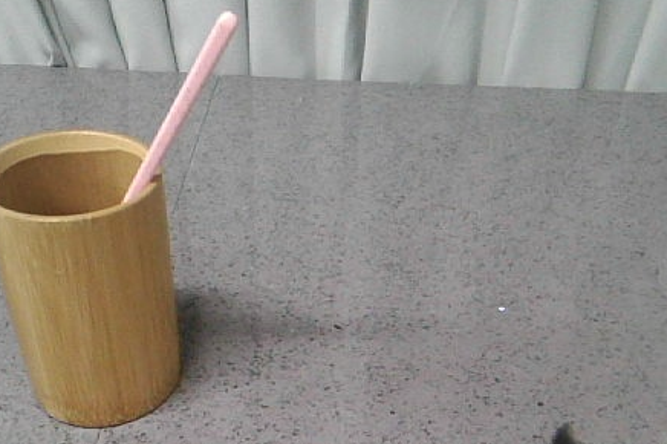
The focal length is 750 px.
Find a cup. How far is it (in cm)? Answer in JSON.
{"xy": [81, 254], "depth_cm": 32.7}
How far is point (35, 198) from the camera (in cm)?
37.6
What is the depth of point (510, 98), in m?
0.720
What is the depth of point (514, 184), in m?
0.603
